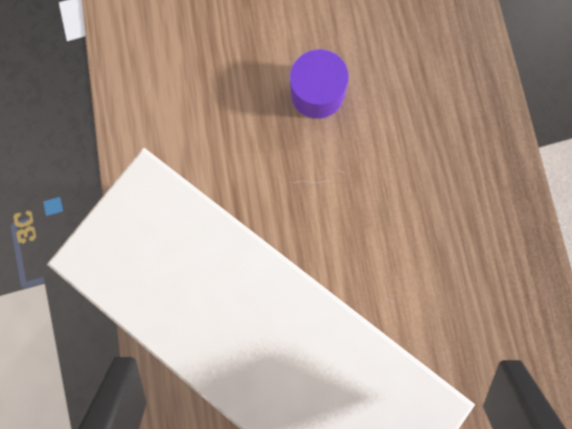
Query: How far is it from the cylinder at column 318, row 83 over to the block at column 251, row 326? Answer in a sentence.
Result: Measured point to point, the cylinder at column 318, row 83 and the block at column 251, row 326 are 14.1 centimeters apart.
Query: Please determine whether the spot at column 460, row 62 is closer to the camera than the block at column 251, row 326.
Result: Nope
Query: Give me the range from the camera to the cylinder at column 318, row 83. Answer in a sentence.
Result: The z-distance from the camera to the cylinder at column 318, row 83 is 24.2 centimeters.
